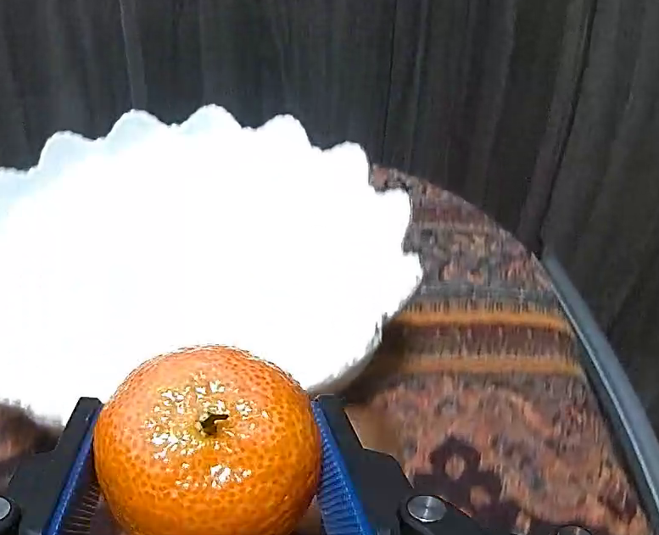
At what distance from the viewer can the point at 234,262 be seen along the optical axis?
35.0cm

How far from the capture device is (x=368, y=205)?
13.20 inches

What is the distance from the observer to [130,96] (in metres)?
0.725

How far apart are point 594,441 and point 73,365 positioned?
30.8 centimetres

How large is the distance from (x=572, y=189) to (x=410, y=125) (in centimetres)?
44.2

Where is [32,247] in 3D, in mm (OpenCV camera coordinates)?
(-202, -14, 318)

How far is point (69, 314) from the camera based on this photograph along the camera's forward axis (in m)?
0.299

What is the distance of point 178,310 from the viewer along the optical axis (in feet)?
1.032

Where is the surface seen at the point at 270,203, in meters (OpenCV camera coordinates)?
(-0.043, -0.046, 0.380)

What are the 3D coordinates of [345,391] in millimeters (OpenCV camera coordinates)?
(10, 68, 287)

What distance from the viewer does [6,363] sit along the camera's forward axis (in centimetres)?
24.2

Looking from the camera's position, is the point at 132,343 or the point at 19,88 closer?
the point at 132,343

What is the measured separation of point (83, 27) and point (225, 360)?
0.726 meters

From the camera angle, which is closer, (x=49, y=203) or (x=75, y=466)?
(x=75, y=466)

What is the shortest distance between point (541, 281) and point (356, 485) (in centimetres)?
33.0

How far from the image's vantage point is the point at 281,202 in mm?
377

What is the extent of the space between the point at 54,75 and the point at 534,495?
789 millimetres

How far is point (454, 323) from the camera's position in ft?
1.097

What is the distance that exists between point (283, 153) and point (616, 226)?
0.899ft

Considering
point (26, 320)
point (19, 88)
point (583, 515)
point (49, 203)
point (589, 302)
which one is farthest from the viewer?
point (19, 88)

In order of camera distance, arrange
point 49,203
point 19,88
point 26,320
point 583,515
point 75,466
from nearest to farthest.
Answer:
point 75,466 < point 583,515 < point 26,320 < point 49,203 < point 19,88

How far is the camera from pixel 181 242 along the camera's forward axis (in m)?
0.361

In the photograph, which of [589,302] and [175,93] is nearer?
[589,302]
